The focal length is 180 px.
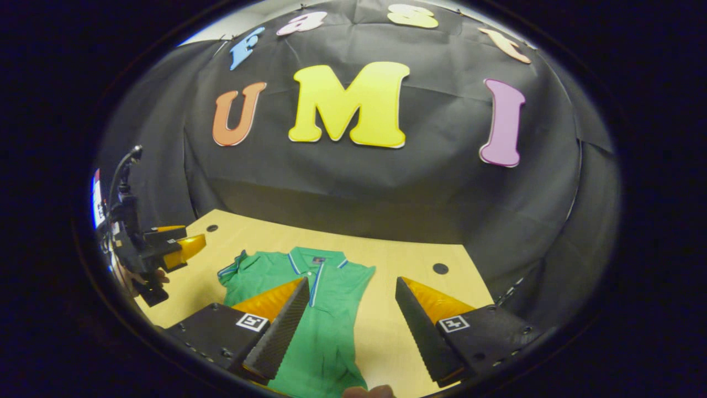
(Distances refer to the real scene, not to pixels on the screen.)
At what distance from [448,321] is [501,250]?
66.1 cm

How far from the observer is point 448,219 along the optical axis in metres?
0.521

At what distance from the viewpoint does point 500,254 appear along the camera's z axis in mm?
473

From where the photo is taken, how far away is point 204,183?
0.628 meters

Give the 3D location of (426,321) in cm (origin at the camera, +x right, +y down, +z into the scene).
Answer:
(4.0, 7.4, 7.0)

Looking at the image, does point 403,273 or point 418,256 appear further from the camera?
point 418,256

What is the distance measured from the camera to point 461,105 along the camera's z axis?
343 millimetres

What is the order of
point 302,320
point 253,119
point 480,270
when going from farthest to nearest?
1. point 480,270
2. point 253,119
3. point 302,320

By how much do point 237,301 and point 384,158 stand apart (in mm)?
560

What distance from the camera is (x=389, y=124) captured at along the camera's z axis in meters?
0.416

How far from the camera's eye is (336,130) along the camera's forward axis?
1.484ft

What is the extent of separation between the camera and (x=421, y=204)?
50.3 cm

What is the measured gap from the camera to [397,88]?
0.374 metres

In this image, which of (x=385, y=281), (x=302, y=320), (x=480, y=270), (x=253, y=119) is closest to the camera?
(x=302, y=320)

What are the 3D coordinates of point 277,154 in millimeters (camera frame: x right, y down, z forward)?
(-249, -181, 514)

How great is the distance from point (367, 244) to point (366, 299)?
242mm

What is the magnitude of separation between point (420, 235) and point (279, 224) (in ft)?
1.754

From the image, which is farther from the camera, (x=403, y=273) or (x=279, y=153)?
(x=279, y=153)

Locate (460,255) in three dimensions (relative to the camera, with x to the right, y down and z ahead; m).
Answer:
(0.386, 0.211, 0.532)

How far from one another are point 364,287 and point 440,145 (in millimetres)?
464

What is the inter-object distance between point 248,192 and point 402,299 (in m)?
0.666

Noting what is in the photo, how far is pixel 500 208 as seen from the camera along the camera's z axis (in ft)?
1.436

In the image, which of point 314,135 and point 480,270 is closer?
point 314,135
